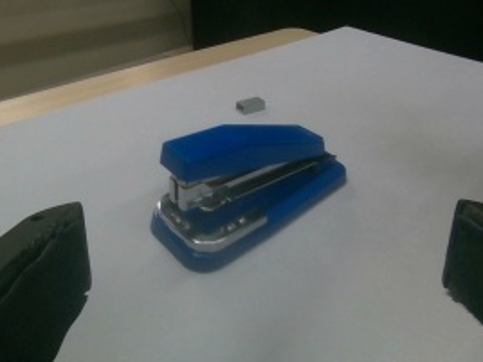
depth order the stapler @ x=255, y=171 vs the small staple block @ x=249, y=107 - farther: the small staple block
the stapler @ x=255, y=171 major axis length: 113 millimeters
